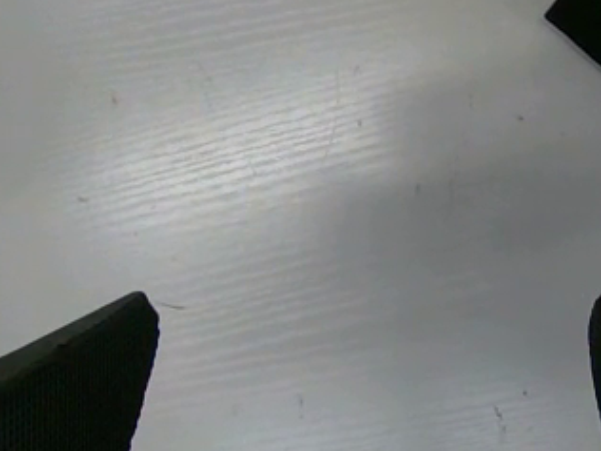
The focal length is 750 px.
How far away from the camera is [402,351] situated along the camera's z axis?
0.312 m

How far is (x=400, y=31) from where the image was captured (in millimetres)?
297

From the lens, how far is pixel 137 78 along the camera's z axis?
1.032 feet

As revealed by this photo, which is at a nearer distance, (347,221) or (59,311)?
(347,221)

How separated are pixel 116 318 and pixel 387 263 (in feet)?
0.615

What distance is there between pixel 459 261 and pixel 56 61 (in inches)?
7.25

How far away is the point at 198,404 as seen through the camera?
1.077ft

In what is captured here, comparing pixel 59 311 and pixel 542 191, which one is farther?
pixel 59 311

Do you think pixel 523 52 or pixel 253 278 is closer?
pixel 523 52

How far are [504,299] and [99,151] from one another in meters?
0.179

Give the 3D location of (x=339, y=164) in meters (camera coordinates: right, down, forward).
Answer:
(0.016, -0.025, 0.307)

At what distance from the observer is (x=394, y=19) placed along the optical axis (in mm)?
296

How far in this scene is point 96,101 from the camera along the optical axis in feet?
1.044

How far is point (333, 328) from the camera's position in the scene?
316 millimetres

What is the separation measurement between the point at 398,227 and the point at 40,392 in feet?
0.704

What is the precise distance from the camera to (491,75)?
29.3cm

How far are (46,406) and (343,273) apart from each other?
210 millimetres

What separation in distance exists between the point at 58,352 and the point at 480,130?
0.219 meters

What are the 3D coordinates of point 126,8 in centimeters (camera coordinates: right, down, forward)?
(-6.9, -8.8, 31.2)

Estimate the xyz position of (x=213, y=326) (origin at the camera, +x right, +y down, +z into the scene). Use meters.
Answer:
(-0.036, 0.042, 0.323)

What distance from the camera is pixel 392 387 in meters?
0.315
